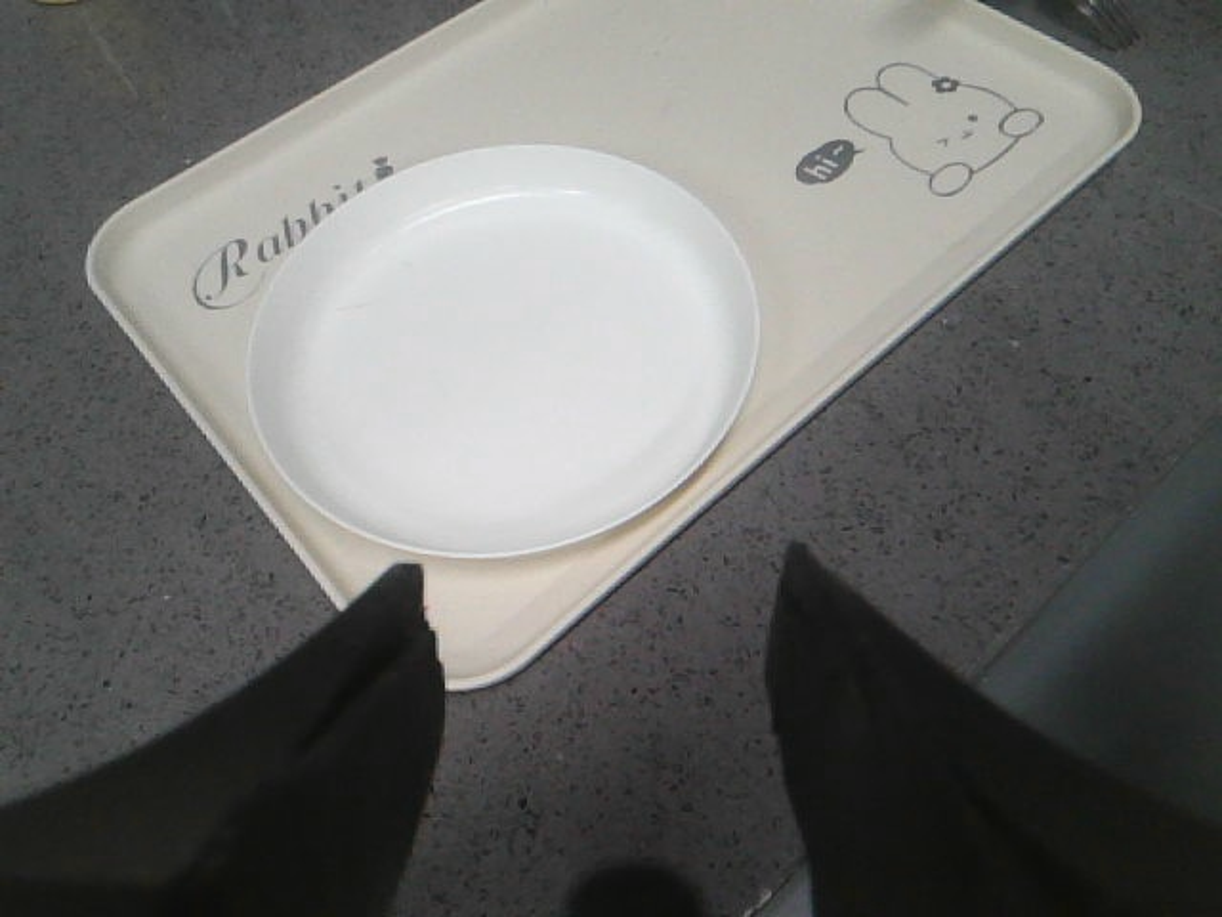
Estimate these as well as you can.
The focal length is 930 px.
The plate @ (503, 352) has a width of 18.3 centimeters.
